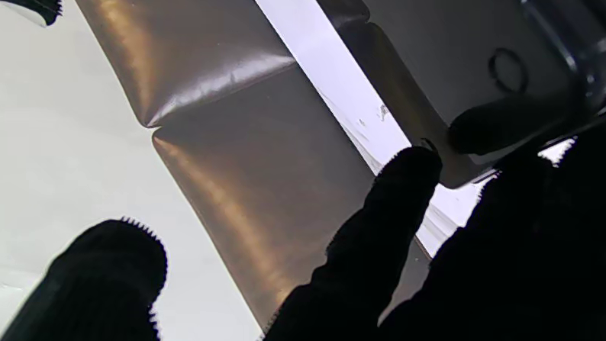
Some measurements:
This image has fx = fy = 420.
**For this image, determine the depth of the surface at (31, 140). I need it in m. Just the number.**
0.436

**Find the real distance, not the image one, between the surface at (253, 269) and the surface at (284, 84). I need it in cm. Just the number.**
21.4

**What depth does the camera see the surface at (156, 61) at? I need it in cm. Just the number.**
48.0

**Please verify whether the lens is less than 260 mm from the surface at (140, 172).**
no

